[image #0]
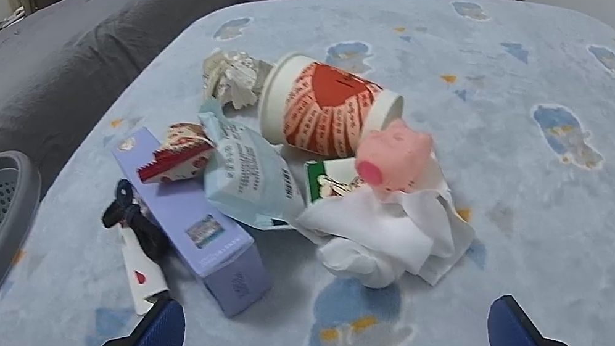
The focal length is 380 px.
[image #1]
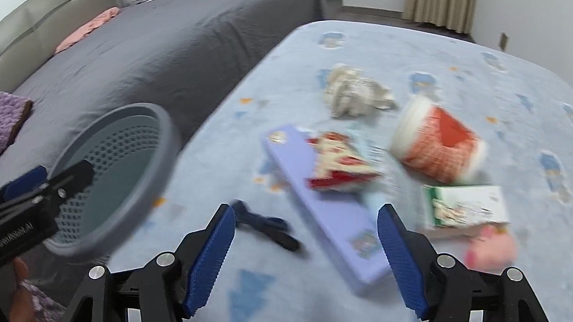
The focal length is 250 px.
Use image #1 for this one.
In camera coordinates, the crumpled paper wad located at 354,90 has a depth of 270mm.
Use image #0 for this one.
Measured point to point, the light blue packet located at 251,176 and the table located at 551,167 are 212mm apart.
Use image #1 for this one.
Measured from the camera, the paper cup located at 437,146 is 193mm away.
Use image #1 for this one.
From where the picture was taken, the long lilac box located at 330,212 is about 167mm away.
